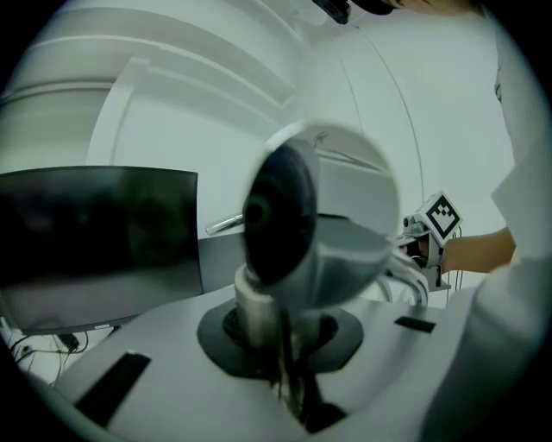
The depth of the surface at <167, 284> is 251 mm.
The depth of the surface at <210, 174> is 512 mm.
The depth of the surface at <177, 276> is 272 mm.
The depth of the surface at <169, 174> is 237 mm.
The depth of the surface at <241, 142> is 623 mm.
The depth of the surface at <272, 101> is 765 mm.
